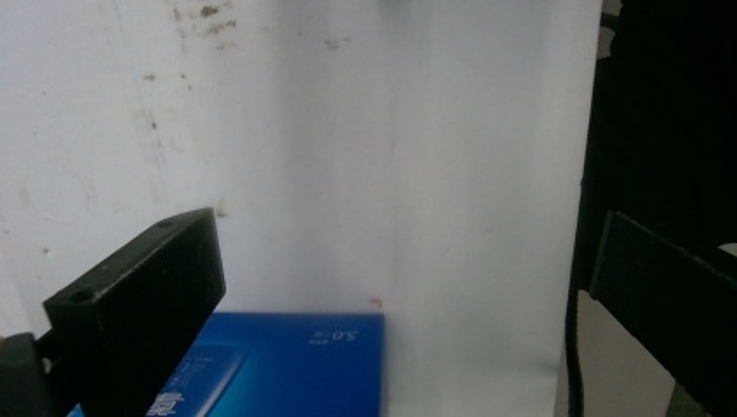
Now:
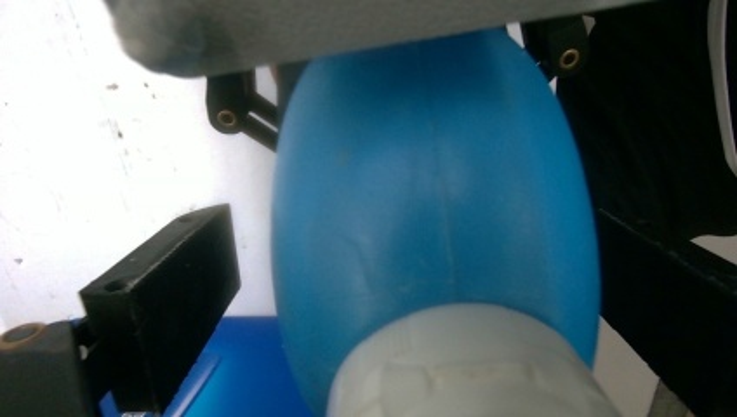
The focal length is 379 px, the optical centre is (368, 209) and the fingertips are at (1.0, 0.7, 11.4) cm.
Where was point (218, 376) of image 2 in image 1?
[244, 371]
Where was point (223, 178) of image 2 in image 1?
[255, 171]
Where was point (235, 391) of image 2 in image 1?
[263, 387]
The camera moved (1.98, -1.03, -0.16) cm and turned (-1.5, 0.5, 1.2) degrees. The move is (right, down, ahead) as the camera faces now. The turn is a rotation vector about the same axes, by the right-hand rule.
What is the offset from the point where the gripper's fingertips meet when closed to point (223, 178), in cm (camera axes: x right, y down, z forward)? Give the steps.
Match in image 1: (255, 171)
Lens distortion: small
Without the rotation = (255, 171) rotated by (1.5, -0.5, -1.2) degrees = (250, 163)
Shift in x = 250 - 223 = 27 px
Pixels from centre = 250 - 368 = -118 px
Depth = (focal length * move right - pixels from centre * move ahead) / shift = (379 * 1.98 - (-118) * (-0.16)) / 27 = (750.42 - 18.88) / 27 = 731.54 / 27 = 27.1 cm
Right of the camera = (x - centre x) * depth / focal length = (223 - 368) * 27.1 / 379 = -10.4 cm
Down from the camera = (y - centre y) * depth / focal length = (178 - 209) * 27.1 / 379 = -2.2 cm
Offset = (right, down, depth) - fingertips = (-10.4, -2.2, 27.1) - (1.0, 0.7, 11.4) = (-11.4, -2.9, 15.7) cm
Between the fingers? no
